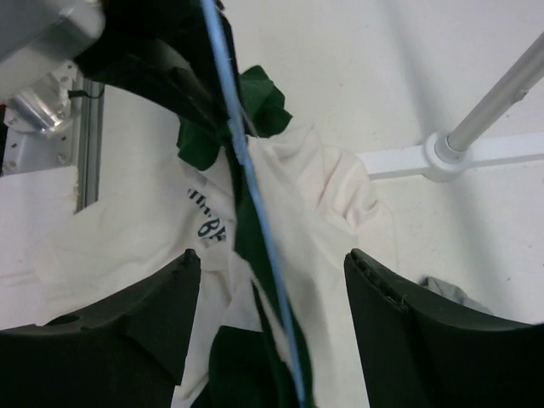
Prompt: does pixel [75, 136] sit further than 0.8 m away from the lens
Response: No.

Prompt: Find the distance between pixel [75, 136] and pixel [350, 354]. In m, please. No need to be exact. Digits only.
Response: 0.40

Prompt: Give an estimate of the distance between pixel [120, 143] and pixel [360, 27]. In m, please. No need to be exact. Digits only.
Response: 0.38

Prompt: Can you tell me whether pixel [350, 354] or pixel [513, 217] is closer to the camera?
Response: pixel [350, 354]

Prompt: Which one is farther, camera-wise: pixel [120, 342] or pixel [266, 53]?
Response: pixel [266, 53]

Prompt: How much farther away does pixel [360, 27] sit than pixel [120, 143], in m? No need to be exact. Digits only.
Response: 0.07

